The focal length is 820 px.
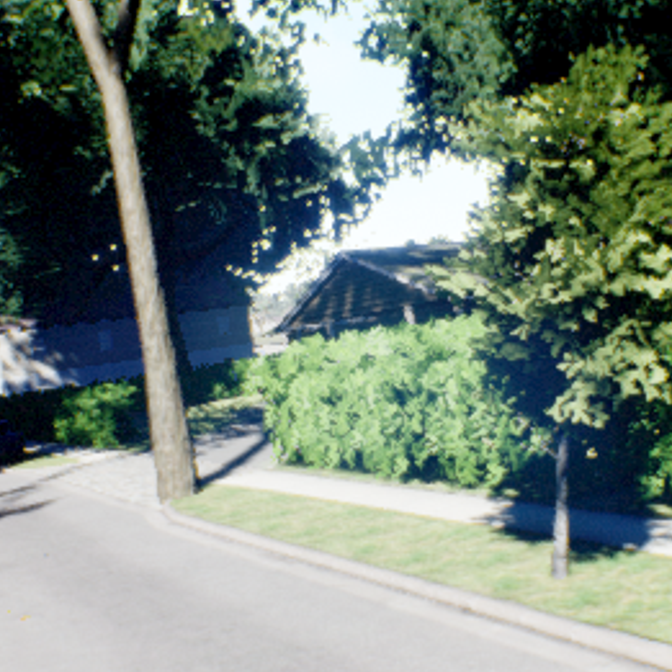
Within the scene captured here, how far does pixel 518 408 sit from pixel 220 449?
18.7 metres

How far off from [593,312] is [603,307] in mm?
402

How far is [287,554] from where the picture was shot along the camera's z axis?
1150 cm

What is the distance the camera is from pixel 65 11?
43.5m

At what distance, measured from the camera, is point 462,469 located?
1389 cm

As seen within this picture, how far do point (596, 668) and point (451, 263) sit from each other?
390 centimetres

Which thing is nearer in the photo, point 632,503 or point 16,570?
point 632,503

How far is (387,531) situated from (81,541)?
6141 millimetres

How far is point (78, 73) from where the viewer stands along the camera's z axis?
45.8 metres

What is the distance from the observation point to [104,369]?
64.9 m

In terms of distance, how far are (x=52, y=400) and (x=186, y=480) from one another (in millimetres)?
23727

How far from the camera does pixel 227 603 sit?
9740 mm

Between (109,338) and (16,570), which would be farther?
(109,338)

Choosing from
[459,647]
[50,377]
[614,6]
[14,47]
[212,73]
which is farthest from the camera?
[50,377]

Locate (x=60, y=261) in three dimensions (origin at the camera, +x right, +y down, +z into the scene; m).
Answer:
(-17.82, -4.83, 54.71)

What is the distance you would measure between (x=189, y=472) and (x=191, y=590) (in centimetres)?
681

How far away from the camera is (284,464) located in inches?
800

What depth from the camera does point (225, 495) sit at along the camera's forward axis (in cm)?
1659

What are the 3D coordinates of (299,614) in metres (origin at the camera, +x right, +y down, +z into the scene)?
(-0.38, 3.03, 8.95)

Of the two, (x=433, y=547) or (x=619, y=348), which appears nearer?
(x=619, y=348)

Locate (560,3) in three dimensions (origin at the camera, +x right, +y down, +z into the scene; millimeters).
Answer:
(7534, -11095, 27403)

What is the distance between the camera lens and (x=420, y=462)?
47.6 ft

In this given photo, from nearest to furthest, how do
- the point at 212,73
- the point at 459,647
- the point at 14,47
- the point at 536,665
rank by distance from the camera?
the point at 536,665 < the point at 459,647 < the point at 14,47 < the point at 212,73
